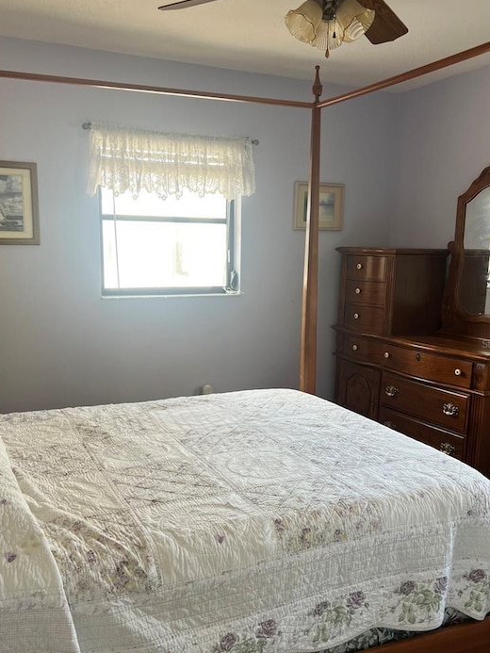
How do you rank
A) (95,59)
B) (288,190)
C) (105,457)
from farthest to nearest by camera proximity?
(288,190)
(95,59)
(105,457)

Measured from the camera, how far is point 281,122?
3.94 meters

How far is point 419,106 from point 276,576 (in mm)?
3545

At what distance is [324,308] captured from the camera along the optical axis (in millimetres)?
4250

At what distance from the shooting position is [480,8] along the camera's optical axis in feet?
9.04

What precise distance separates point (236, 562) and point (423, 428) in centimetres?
216

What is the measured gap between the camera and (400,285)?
148 inches

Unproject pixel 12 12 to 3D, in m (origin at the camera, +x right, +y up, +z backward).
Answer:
(-1.11, 1.49, -2.82)

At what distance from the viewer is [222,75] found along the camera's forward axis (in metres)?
3.74

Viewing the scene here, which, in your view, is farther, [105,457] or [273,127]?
[273,127]

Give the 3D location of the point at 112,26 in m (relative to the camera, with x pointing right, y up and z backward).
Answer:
(-0.67, 1.51, -3.00)

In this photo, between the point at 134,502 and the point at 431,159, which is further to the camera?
the point at 431,159

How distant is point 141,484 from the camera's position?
1862 mm

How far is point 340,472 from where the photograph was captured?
6.47 feet

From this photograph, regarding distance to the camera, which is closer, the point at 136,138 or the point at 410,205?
the point at 136,138

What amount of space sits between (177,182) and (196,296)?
725mm

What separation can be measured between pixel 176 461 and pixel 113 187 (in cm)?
200

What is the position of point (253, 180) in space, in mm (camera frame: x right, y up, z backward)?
(50, 939, -3835)

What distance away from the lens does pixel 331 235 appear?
13.8ft

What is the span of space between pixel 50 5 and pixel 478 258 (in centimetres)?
270

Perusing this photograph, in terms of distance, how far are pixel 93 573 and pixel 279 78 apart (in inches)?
134

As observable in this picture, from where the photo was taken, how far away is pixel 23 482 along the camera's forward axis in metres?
1.81

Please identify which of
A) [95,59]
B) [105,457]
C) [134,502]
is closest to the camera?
[134,502]
